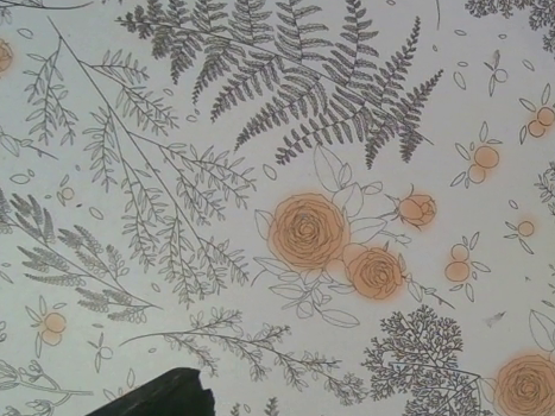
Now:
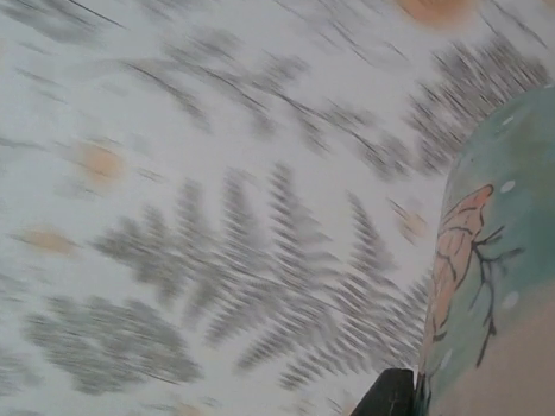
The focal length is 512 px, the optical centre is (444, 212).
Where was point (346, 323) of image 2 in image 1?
out of view
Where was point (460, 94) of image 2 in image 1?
[398, 343]
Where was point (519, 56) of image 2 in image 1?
[438, 316]
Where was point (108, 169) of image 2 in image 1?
hidden
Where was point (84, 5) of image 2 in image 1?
[137, 296]
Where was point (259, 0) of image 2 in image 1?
[258, 289]
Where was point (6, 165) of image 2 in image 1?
[62, 408]
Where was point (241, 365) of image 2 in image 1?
out of view
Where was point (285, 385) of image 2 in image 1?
out of view
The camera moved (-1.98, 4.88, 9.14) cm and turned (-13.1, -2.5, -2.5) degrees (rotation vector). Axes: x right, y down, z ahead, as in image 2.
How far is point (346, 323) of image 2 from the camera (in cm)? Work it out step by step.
In image 1: out of view, so can't triangulate
Depth by eye ≈ 22.3 cm
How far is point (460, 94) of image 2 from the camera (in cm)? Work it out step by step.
In image 1: (398, 343)
Lens distortion: small
Corrected for the turn = (398, 343) rotated by (13.1, 2.5, 2.5) degrees = (419, 221)
Parallax in y = 221 - 94 = 127 px
Pixels from centre = 221 - 212 = 9 px
Depth = (focal length * move down - pixels from centre * move ahead) / parallax = (512 * 4.88 - 9 * 9.14) / 127 = (2498.56 - 82.26) / 127 = 2416.3 / 127 = 19.0 cm
